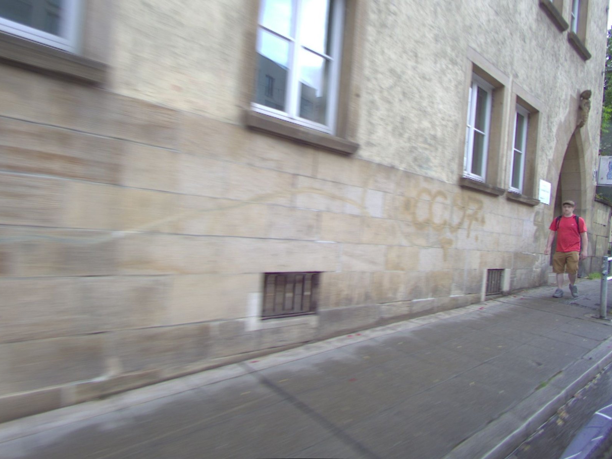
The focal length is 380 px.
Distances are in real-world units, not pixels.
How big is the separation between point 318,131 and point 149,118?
190 centimetres

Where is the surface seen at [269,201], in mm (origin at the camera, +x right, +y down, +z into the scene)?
(-335, -244, 3480)

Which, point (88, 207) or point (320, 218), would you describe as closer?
point (88, 207)

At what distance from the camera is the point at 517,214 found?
7132 millimetres

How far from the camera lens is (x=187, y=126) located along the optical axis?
2956 millimetres

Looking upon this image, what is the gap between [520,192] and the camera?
7.77 metres

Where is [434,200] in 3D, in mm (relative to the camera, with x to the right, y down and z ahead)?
(1790, -386, 5296)

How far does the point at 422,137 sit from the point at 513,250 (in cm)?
350

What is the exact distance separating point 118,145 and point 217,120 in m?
0.81

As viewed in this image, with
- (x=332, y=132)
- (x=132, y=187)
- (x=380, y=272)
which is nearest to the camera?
(x=132, y=187)

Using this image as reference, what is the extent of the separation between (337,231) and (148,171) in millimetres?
2047

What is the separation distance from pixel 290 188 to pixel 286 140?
0.44 meters

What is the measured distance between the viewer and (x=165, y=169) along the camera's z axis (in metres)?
2.87

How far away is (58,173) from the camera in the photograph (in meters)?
2.42

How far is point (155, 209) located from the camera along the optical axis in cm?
283

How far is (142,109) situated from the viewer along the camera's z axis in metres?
2.73

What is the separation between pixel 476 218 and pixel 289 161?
386cm

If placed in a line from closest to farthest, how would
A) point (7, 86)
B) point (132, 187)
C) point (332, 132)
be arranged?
point (7, 86) → point (132, 187) → point (332, 132)

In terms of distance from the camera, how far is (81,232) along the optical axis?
2.52 meters

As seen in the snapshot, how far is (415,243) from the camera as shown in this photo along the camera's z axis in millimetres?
5046

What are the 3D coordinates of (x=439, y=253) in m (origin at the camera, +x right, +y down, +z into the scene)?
(1.91, 0.33, 5.45)

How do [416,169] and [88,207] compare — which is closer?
[88,207]

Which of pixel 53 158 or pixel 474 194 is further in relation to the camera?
pixel 474 194
